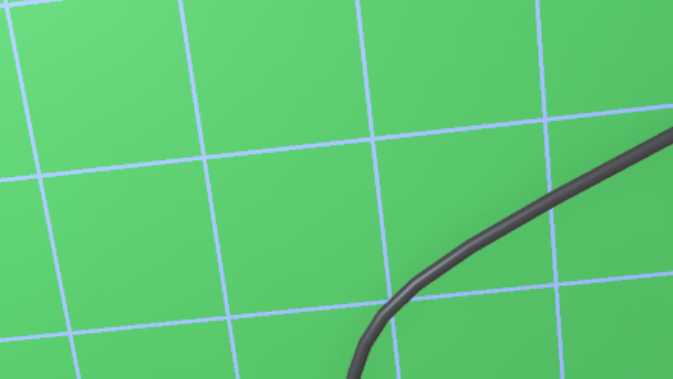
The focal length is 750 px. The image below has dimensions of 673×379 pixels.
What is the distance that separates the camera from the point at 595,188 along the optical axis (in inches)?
7.12

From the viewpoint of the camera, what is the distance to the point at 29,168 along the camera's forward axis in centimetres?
18.6

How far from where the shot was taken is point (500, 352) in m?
0.190

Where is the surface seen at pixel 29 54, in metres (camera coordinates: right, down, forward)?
(-0.074, -0.033, 0.181)

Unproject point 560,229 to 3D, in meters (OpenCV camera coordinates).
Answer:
(0.055, 0.010, 0.183)

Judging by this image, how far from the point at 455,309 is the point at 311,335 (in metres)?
0.037

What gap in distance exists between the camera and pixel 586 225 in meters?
0.183

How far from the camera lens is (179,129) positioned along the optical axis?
18.3 cm

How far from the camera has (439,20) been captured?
0.574ft

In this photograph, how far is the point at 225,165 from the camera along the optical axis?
0.184 metres

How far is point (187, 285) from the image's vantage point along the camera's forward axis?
0.190 meters

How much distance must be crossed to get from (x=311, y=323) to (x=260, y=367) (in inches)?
0.71

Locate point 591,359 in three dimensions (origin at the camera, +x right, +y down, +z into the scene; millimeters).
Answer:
(65, 43, 189)

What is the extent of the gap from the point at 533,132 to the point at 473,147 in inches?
0.58

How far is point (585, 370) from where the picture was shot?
19.0 centimetres
